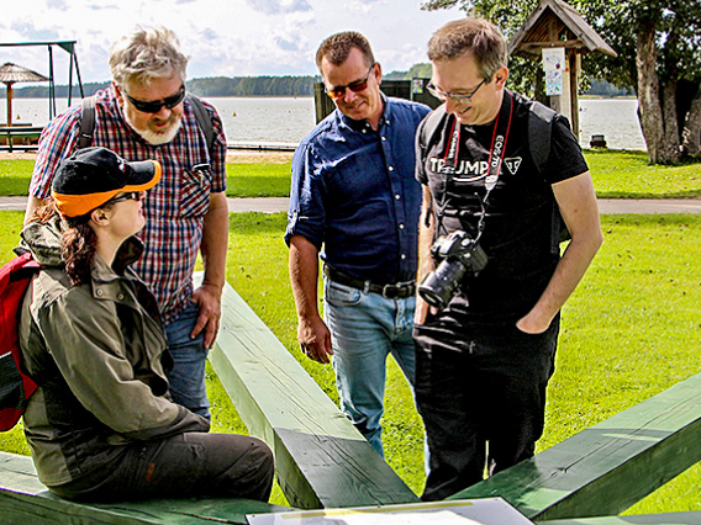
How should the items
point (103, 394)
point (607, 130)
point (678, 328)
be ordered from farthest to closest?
point (607, 130)
point (678, 328)
point (103, 394)

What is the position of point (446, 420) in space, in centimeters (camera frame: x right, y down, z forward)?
(32, 54, 319)

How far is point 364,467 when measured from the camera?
286cm

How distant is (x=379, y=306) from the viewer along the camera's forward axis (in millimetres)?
3662

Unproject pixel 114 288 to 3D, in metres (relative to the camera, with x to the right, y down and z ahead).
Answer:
(-0.65, 0.07, 2.53)

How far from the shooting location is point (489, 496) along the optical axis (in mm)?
2723

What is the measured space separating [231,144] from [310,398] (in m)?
31.8

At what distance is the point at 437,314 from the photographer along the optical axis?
320cm

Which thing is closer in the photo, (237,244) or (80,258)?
(80,258)

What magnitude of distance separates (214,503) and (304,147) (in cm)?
169

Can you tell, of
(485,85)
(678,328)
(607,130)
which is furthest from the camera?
(607,130)

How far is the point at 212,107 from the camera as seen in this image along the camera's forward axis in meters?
3.59

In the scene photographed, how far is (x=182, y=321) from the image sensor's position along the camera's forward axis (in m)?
3.45

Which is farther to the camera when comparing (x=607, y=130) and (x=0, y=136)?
(x=607, y=130)

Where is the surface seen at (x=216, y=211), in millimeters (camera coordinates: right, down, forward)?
(-516, -197, 3592)

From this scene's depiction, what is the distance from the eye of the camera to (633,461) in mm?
2898

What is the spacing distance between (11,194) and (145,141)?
1398 centimetres

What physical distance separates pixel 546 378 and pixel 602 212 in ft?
37.0

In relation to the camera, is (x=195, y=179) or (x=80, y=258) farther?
(x=195, y=179)

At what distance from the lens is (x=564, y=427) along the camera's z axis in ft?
17.4

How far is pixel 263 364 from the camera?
3.88m

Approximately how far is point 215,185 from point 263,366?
80cm

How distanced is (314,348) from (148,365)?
1.27 m
